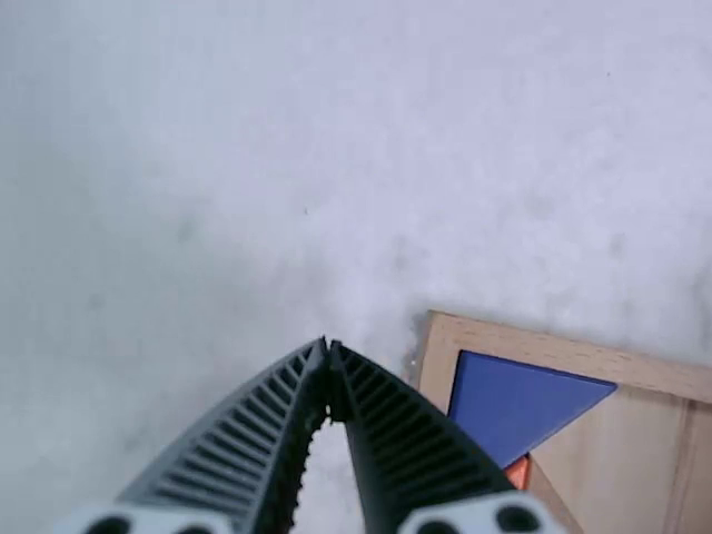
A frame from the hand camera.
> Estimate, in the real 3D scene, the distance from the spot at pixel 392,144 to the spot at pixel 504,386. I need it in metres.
0.078
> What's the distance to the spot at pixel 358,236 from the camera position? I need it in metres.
0.147
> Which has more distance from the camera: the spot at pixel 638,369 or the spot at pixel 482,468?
spot at pixel 638,369
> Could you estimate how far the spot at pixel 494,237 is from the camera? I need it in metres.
0.151
